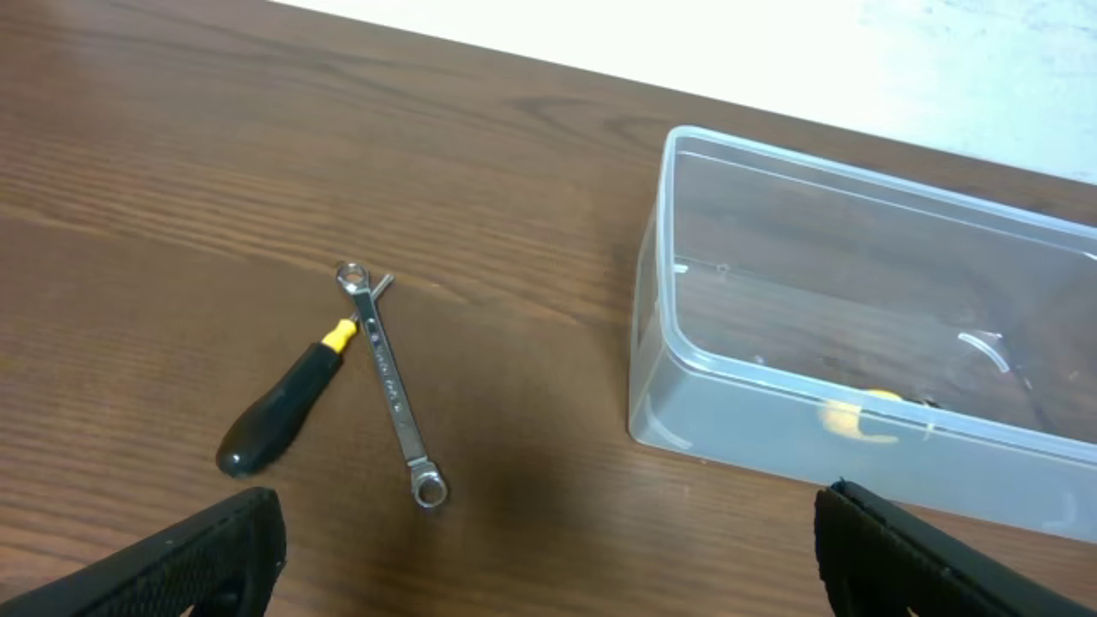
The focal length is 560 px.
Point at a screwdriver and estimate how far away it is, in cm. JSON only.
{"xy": [264, 429], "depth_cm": 26.7}
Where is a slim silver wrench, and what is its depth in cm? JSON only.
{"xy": [352, 275], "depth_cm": 35.7}
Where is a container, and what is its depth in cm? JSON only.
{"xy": [866, 307], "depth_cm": 41.8}
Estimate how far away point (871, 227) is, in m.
0.370
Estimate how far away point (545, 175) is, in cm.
47.2
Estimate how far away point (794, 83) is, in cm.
57.7
